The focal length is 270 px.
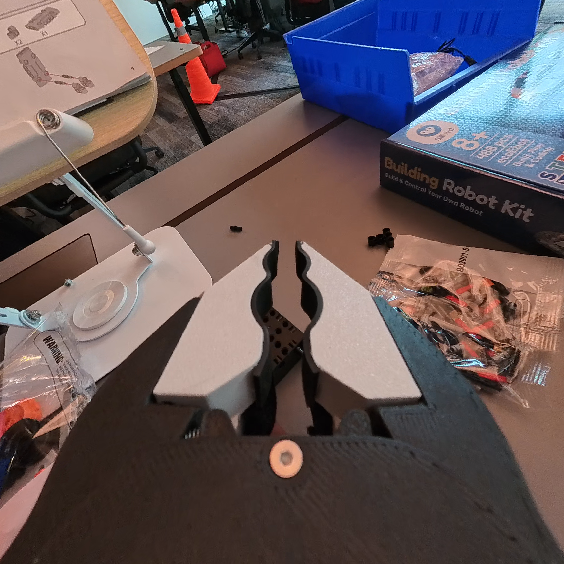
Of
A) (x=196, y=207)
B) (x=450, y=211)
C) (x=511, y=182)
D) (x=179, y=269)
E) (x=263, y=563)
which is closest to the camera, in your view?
(x=263, y=563)

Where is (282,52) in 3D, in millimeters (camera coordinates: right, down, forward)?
(15, -2834, 3195)

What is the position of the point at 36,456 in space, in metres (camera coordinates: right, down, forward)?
(-0.179, 0.126, 0.204)

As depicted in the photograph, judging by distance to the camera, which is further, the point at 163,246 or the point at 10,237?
the point at 10,237

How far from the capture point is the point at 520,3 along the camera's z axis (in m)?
0.320

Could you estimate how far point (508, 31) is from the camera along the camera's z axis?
0.342 m

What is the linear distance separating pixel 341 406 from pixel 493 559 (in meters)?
0.034

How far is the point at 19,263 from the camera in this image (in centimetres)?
41.6

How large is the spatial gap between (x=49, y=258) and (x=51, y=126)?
13.05 inches

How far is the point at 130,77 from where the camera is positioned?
176 mm

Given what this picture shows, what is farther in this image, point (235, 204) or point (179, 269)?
point (235, 204)

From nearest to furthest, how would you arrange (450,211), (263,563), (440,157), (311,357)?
1. (263,563)
2. (311,357)
3. (440,157)
4. (450,211)

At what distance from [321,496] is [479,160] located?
0.895ft

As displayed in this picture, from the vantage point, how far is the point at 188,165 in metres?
0.471

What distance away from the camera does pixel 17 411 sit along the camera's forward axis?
234 millimetres

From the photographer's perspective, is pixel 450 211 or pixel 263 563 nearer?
pixel 263 563

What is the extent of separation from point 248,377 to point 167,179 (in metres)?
0.477

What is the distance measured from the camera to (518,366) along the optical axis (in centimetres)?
17.3

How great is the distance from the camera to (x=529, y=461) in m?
0.152

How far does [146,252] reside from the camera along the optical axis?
312mm

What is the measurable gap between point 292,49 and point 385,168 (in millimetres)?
326

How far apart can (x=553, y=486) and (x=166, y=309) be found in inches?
12.26

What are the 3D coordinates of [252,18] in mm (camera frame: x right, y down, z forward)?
(-335, -2992, 2925)
